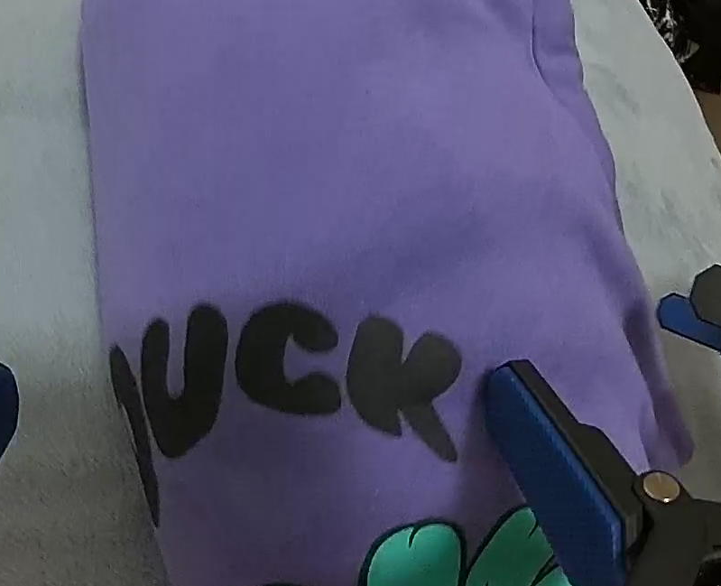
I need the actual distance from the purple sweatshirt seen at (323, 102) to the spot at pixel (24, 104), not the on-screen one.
Approx. 13.1 centimeters
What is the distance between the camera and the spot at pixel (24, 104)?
Approx. 17.6 centimeters
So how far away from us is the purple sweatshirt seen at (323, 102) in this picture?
Approx. 12.8 centimeters
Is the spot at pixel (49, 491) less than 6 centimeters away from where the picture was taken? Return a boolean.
False
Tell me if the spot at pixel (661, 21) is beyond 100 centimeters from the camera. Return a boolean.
False
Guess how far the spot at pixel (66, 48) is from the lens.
Approx. 19.0 centimeters
